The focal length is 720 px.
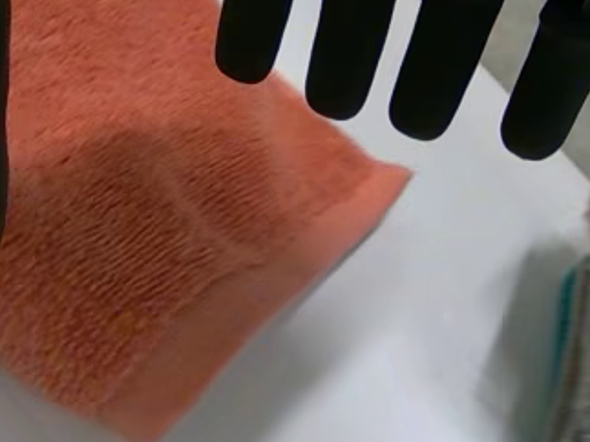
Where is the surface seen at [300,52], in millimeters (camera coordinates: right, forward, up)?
(2, 374, 87)

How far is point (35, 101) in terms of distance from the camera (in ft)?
0.713

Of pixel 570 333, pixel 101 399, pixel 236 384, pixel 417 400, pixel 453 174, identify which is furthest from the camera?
pixel 453 174

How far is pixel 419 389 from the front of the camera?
9.84 inches

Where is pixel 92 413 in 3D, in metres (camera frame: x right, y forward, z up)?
(-0.047, 0.163, -0.045)

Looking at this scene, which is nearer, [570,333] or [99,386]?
[99,386]

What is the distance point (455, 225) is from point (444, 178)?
0.040 metres

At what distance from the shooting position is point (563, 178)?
1.808 feet

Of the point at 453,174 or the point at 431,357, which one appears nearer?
the point at 431,357

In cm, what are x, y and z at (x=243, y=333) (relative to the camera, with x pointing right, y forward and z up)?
(-1.5, 20.7, -3.2)

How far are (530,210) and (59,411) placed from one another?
0.353m

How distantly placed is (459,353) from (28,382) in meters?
0.176

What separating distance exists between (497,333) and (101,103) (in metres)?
0.190

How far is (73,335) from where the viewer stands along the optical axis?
0.562 feet

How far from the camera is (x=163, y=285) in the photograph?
197 mm

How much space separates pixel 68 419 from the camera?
159mm

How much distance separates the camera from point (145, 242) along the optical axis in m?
0.203

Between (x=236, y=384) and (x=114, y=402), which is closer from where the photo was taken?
(x=114, y=402)

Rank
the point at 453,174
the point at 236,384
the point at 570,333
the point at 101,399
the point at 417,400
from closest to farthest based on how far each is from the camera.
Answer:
1. the point at 101,399
2. the point at 236,384
3. the point at 417,400
4. the point at 570,333
5. the point at 453,174

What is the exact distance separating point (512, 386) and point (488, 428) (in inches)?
1.38

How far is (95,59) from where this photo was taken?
24.6 centimetres

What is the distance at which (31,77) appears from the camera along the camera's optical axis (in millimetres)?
224

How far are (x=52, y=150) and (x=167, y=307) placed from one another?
0.192ft
